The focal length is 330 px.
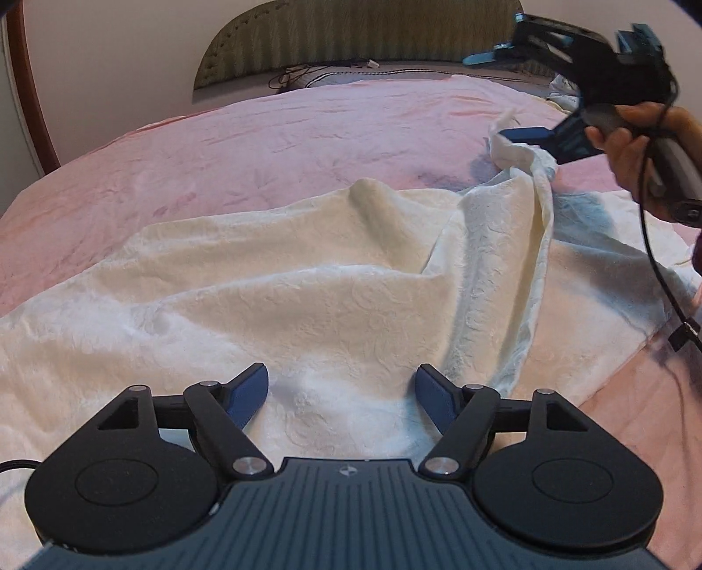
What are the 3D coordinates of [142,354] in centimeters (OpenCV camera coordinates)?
(-11.3, 3.2, 15.5)

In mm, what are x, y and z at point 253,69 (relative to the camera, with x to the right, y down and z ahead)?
(-400, -973, 1126)

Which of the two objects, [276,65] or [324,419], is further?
[276,65]

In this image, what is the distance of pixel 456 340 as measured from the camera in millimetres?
160

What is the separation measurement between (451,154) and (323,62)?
1.261m

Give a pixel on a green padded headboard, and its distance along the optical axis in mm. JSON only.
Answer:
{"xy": [351, 39], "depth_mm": 1169}

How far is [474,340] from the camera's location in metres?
0.156

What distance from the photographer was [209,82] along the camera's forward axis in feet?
3.587

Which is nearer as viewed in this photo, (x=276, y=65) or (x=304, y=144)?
(x=304, y=144)

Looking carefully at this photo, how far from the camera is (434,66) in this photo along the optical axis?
4.479ft

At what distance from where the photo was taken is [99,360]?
0.149 meters

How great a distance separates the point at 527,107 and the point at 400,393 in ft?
2.406

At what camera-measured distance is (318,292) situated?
0.578 ft

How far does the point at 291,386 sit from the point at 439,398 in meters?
0.067

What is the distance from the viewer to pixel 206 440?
0.071 m

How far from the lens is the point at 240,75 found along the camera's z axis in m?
1.129

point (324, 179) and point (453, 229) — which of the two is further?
point (324, 179)

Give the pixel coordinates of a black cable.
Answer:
(647,237)

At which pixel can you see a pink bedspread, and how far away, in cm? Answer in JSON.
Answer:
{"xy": [263, 136], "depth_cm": 40.9}

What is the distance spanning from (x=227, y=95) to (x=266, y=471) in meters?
1.528
